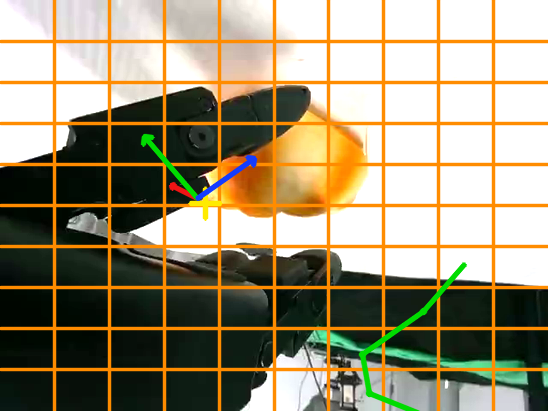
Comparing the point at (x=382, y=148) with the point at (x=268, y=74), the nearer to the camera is the point at (x=268, y=74).
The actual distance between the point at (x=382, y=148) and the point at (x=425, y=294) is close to 0.642 m.
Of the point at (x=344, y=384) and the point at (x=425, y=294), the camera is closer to the point at (x=425, y=294).
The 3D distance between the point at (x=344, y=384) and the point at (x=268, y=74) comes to 1.273 m.
